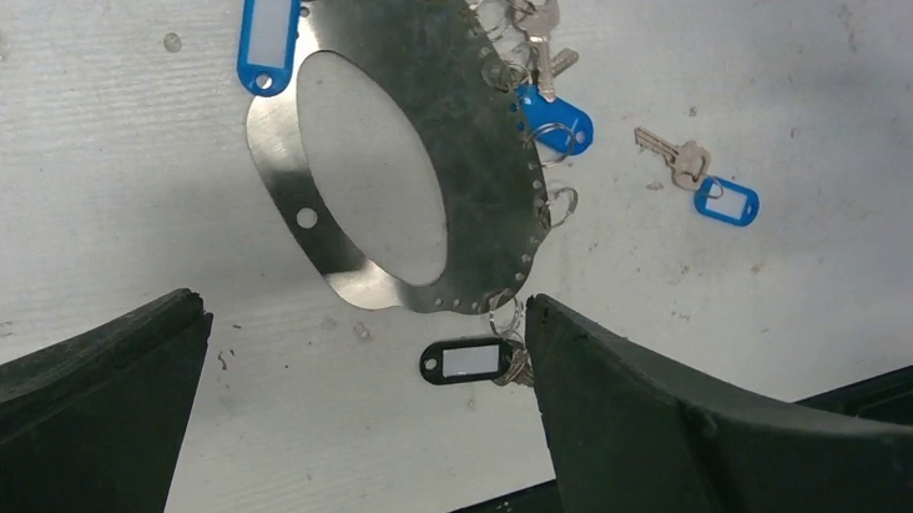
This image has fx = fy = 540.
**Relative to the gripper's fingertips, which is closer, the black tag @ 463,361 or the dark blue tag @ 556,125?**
black tag

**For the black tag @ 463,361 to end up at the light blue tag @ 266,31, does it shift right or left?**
left

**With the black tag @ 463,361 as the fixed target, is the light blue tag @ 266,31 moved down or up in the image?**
down

